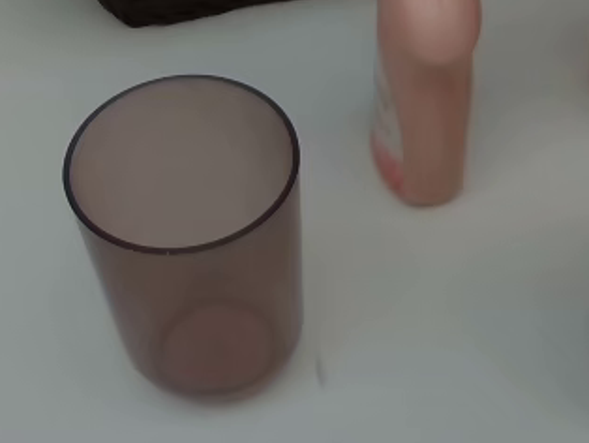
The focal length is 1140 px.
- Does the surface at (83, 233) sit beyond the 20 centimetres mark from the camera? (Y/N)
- Y.
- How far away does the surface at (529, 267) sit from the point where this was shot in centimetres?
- Approx. 44.5 centimetres.
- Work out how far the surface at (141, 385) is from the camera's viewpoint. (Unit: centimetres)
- Approx. 41.1 centimetres.
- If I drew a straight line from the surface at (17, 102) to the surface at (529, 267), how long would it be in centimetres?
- Approx. 22.8 centimetres.
